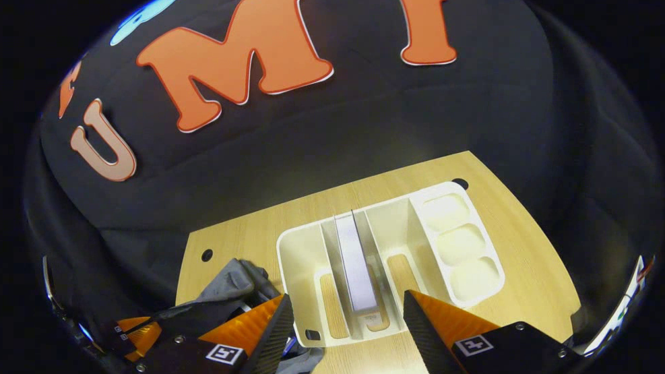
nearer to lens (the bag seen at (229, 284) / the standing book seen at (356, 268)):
The standing book.
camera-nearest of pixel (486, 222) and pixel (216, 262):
Pixel (486, 222).
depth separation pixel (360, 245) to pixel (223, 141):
201 mm.
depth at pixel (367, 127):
502 mm.
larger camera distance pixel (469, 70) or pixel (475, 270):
Pixel (469, 70).
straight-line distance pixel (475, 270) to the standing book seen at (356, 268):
197 mm.
